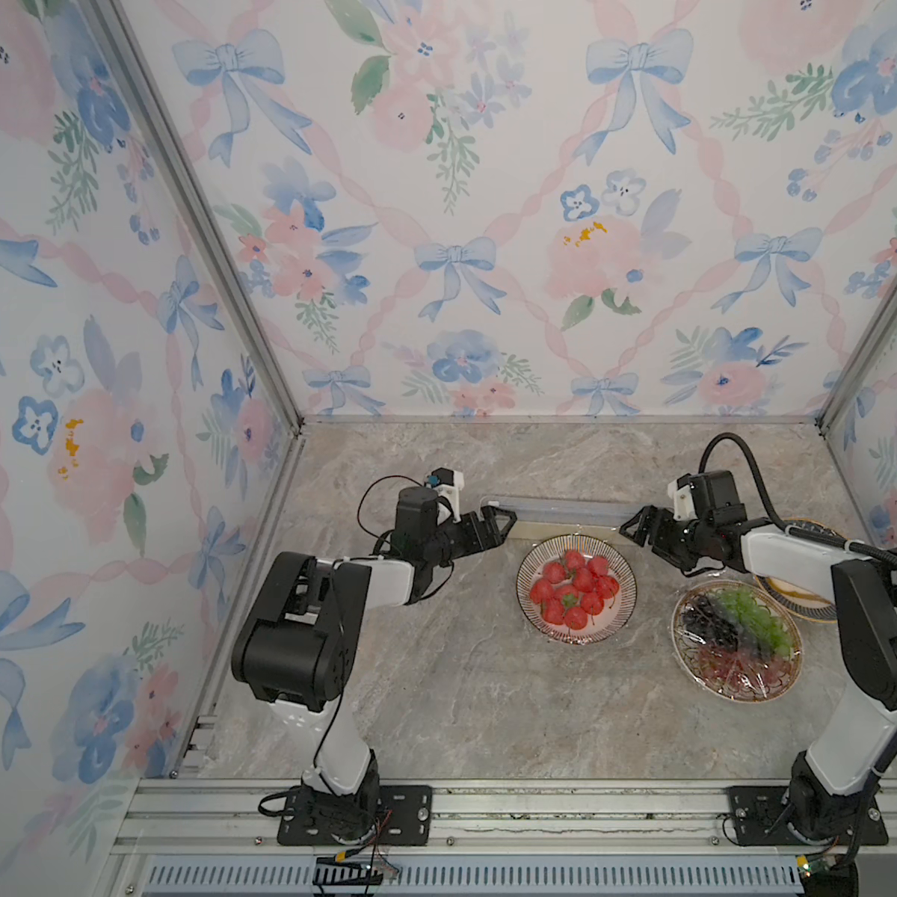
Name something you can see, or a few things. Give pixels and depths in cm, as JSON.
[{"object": "patterned fruit plate", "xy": [690, 667], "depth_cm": 86.3}, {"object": "green grapes", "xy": [745, 605], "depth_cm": 91.5}, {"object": "red grapes", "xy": [739, 672], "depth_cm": 84.1}]
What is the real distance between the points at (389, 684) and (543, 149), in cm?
86.1
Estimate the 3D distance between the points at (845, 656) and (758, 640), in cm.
33.5
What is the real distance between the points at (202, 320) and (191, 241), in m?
0.124
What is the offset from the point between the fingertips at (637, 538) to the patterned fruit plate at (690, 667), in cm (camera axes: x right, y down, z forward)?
5.7, 18.5, -12.6
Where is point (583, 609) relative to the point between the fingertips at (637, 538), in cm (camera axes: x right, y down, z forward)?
-10.2, 10.9, -6.9
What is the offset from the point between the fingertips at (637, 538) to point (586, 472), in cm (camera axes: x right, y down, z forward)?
-7.3, -11.8, 16.0
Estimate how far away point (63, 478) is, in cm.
63.6
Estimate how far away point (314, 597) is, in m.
0.563
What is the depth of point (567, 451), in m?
1.182
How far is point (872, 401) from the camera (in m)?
1.123
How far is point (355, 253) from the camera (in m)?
0.977
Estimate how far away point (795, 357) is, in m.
1.147
